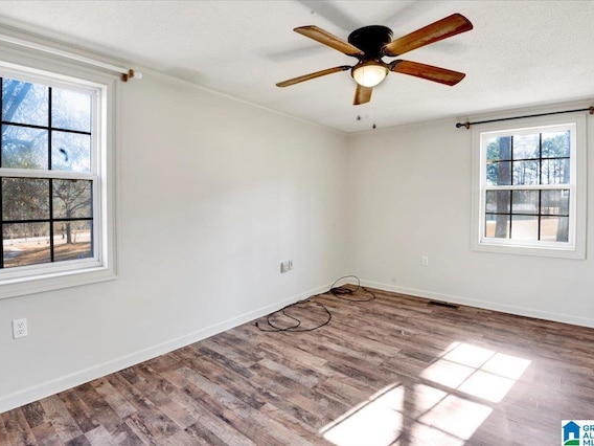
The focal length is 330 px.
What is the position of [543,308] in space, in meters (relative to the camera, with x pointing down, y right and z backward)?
(0.94, 2.72, -3.73)

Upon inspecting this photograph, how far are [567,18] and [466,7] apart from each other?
0.61 metres

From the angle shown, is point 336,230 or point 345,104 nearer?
point 345,104

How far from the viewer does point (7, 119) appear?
2.15m

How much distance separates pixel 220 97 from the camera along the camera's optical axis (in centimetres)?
326

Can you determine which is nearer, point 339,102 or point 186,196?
point 186,196

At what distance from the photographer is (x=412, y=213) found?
15.1 ft

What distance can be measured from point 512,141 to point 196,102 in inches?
141

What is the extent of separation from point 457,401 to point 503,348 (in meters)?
1.11

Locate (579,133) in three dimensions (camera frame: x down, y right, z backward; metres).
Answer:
(-0.93, 2.93, -3.50)

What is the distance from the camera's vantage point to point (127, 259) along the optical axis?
8.54 ft

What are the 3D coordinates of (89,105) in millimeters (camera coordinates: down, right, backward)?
(-883, -1560, -2494)

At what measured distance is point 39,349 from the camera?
218 centimetres

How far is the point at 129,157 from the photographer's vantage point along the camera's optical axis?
259 cm

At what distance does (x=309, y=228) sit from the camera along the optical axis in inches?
177

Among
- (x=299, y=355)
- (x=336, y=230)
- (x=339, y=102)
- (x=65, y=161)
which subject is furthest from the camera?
(x=336, y=230)

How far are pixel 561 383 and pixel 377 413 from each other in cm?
141

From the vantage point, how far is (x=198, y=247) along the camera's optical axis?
10.2 feet

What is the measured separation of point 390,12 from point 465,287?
3473mm

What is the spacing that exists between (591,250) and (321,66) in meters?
3.33

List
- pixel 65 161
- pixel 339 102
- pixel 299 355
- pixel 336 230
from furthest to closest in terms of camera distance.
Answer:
pixel 336 230
pixel 339 102
pixel 299 355
pixel 65 161

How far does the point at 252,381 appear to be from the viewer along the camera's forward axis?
95.2 inches

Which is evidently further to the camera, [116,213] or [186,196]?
[186,196]
